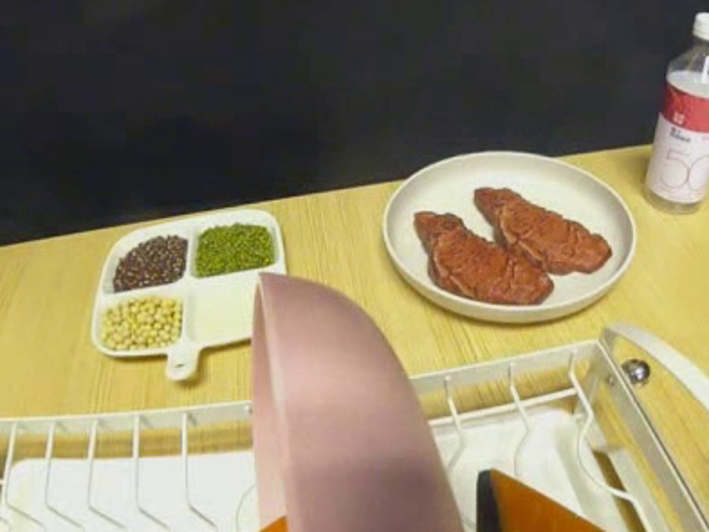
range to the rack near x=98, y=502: 0.29 meters
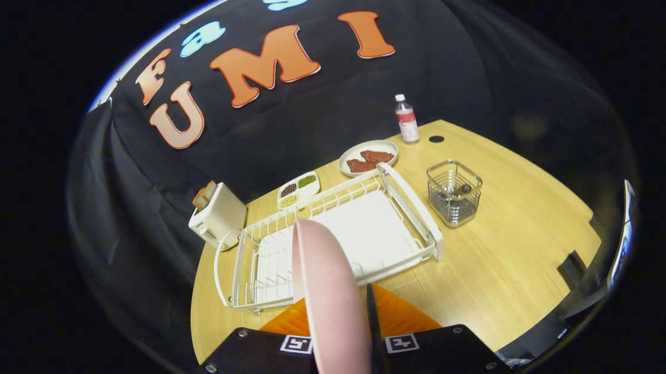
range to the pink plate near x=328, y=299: 0.07 meters
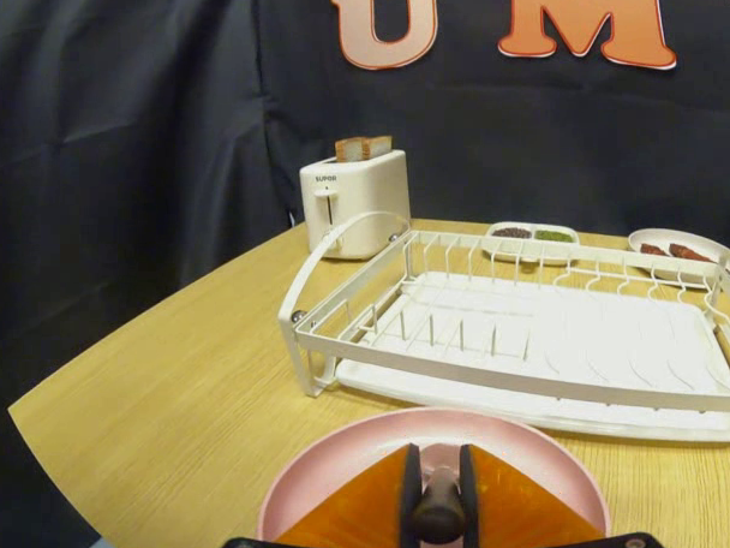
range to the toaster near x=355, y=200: 0.53 meters
